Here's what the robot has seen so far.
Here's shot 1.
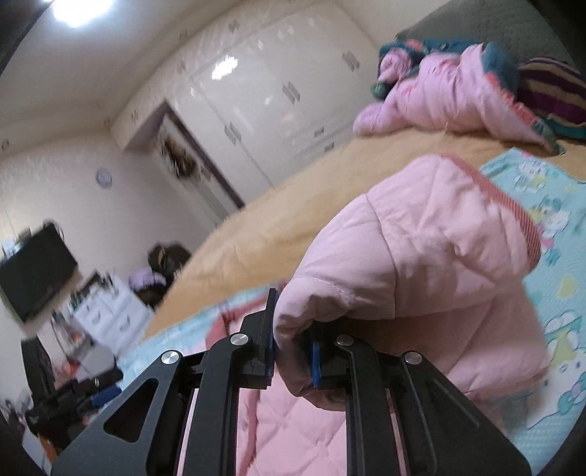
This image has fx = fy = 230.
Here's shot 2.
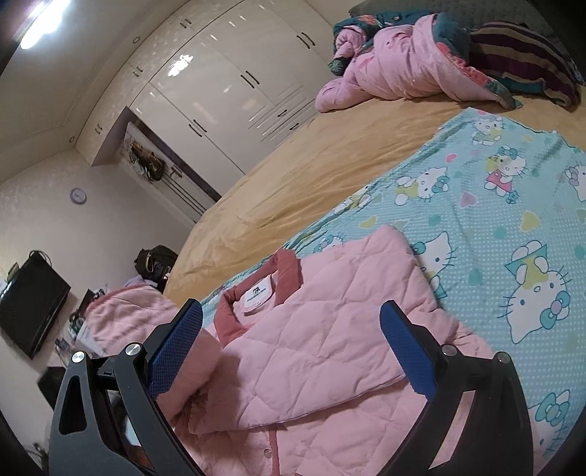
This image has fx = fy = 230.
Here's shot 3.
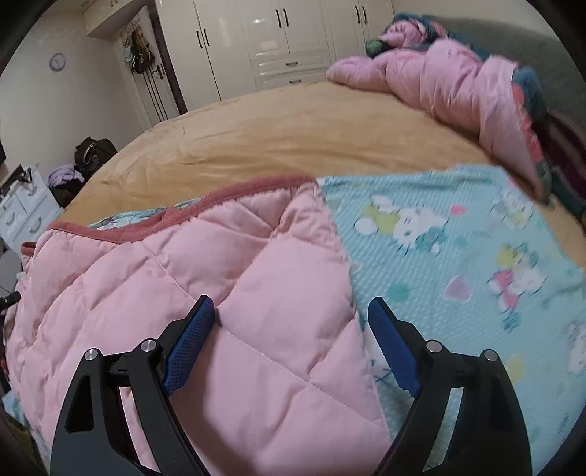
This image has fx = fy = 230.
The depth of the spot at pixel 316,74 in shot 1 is 6 feet.
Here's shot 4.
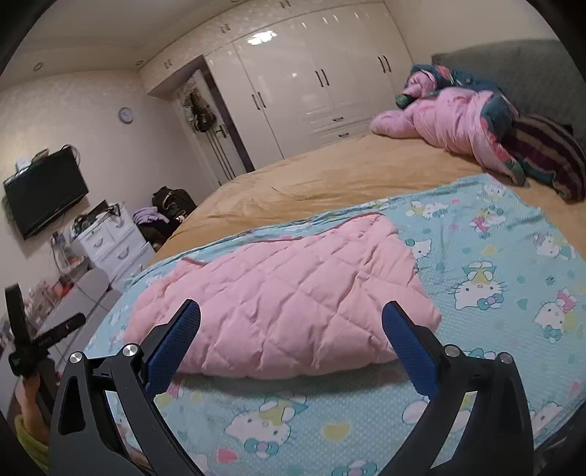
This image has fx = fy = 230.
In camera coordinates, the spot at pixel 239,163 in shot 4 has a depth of 10 feet.
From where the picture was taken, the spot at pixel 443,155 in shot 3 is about 1 foot away.
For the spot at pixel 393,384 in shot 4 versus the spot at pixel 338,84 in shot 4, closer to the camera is the spot at pixel 393,384 in shot 4.
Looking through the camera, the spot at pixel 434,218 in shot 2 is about 1 foot away.
